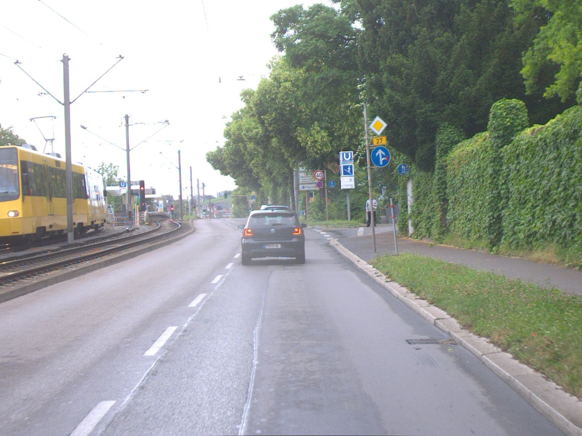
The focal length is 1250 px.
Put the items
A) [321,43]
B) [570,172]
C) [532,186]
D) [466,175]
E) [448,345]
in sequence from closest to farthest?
1. [448,345]
2. [570,172]
3. [532,186]
4. [466,175]
5. [321,43]

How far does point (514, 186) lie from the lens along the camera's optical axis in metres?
29.1

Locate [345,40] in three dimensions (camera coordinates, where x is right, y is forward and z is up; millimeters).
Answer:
(2271, 52318, 7436)

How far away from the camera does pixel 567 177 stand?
78.8 ft

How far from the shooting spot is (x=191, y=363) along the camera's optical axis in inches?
491

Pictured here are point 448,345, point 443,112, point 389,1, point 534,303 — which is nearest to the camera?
point 448,345

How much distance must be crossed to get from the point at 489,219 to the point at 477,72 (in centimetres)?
698

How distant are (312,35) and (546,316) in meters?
38.4

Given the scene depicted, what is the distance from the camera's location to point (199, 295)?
2184 centimetres

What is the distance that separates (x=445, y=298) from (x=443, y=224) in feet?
74.1

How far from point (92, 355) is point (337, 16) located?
38.9 m

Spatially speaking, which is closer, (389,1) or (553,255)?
(553,255)

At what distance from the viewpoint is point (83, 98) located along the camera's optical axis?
4881 cm

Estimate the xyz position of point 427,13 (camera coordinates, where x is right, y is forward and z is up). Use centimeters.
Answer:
(445, 4053, 664)

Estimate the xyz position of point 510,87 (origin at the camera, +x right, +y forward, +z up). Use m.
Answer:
(6.86, 38.87, 4.06)

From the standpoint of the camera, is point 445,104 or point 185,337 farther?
point 445,104

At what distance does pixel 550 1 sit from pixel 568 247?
15976 mm

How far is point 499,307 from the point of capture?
48.6 ft

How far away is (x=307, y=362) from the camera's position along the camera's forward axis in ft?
40.3

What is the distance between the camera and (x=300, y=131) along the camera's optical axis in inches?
3077

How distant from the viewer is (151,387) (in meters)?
10.7

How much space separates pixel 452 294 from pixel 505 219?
41.9 feet

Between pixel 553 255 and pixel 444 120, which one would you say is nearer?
pixel 553 255
